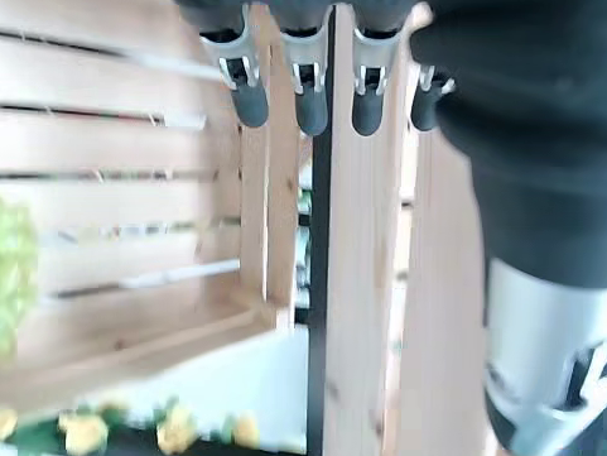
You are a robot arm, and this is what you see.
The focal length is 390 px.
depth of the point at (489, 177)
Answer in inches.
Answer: 2.5 in
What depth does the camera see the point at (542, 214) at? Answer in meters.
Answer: 0.058 m
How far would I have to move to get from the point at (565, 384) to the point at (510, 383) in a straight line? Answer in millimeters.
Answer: 11 mm
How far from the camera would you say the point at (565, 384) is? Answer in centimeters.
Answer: 7.3 cm
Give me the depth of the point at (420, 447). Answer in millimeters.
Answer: 182 mm
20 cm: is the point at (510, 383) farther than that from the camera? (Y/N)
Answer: N
